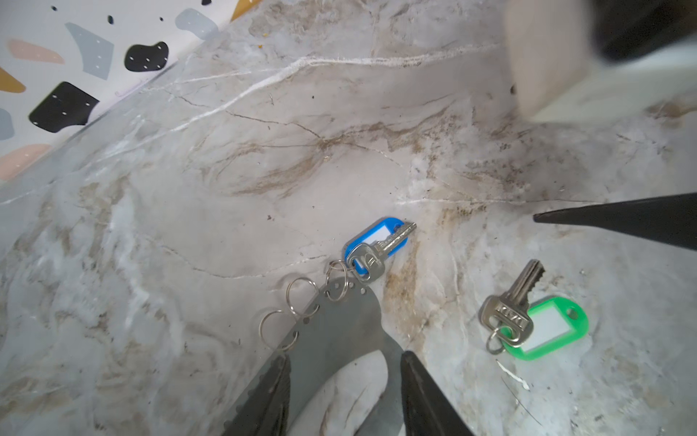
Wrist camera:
Q1. If the green tag @ <560, 320> and the blue tag @ <383, 227> exchange spots in this image, where does the blue tag @ <383, 227> sit relative to the green tag @ <560, 320>, right or left?
A1. Right

Q2. To come at the green tag @ <560, 320> from its side facing the gripper, should you approach it from its right or left, in the camera's view?
A2. Left

Q3. Zoomed in at the top of this image and scrolling down, which of the green tag @ <560, 320> or the blue tag @ <383, 227> comes into view first?
A3. The blue tag

